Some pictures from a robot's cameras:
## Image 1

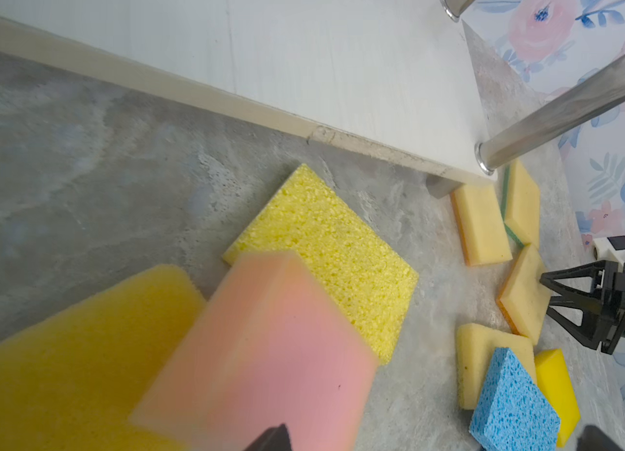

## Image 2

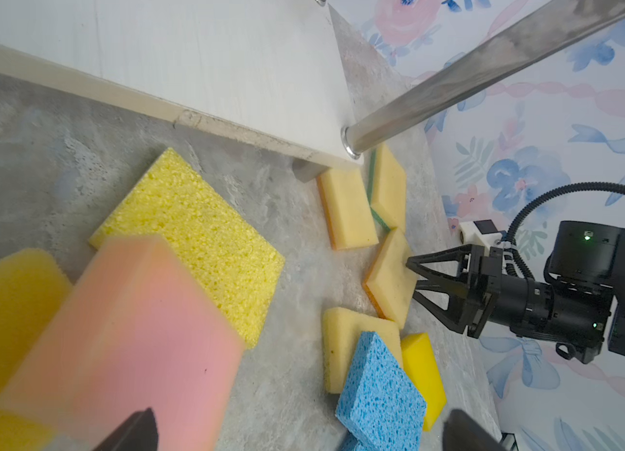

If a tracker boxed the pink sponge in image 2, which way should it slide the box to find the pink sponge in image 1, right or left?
right
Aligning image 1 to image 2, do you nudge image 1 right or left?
left
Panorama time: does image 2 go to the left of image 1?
no
